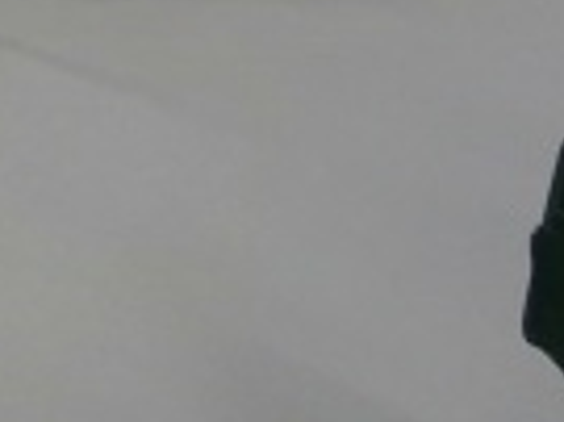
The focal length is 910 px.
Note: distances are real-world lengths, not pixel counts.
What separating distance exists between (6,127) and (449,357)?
12.4 centimetres

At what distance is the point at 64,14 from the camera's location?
0.281 metres

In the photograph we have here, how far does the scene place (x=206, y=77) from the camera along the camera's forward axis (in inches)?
10.55

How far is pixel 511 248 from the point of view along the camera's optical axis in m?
0.235

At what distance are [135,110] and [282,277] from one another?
2.68 inches

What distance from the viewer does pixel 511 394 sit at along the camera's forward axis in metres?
0.204

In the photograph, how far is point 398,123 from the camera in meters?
0.264

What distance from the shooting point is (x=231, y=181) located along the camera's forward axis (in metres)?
0.237

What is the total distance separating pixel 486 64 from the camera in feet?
0.954

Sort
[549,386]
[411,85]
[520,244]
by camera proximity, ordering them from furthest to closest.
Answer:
[411,85]
[520,244]
[549,386]

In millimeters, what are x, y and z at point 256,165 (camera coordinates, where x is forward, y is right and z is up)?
(243, -7, 12)

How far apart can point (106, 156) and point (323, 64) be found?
78 mm

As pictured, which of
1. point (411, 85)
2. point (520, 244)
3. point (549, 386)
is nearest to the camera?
point (549, 386)

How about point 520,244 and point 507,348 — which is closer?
point 507,348

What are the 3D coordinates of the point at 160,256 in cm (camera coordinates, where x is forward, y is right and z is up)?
(21.5, -2.9, -1.1)

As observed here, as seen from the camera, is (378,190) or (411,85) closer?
(378,190)

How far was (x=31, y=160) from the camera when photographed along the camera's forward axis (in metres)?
0.231

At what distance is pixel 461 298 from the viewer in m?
0.221

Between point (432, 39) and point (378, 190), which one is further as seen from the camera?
point (432, 39)

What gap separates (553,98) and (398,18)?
5.3cm

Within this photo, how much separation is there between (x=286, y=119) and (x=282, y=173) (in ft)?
0.077

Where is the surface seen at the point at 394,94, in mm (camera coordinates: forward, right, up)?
(273, 30, 34)

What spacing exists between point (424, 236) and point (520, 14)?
115mm
